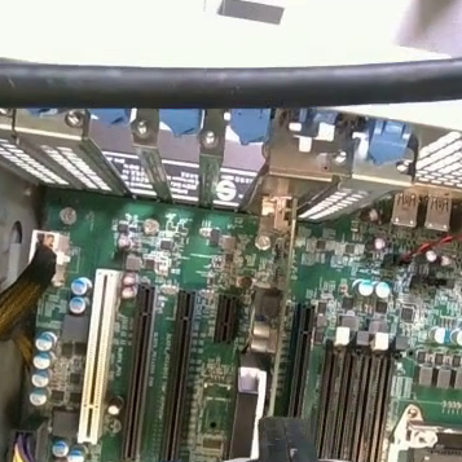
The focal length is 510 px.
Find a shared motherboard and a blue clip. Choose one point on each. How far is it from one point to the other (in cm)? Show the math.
Shared motherboard: at (188, 321), depth ≈ 25.7 cm
Blue clip: at (390, 136), depth ≈ 14.6 cm
Difference in the image plane ≈ 9.1 cm
Depth difference = 25.7 - 14.6 = 11.1 cm
Straight-line distance = sqrt(difference in the image plane^2 + depth difference^2) = sqrt(9.1^2 + 11.1^2) = 14.4 cm
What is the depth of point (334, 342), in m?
0.257
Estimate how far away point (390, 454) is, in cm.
27.6
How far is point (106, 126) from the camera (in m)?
0.151
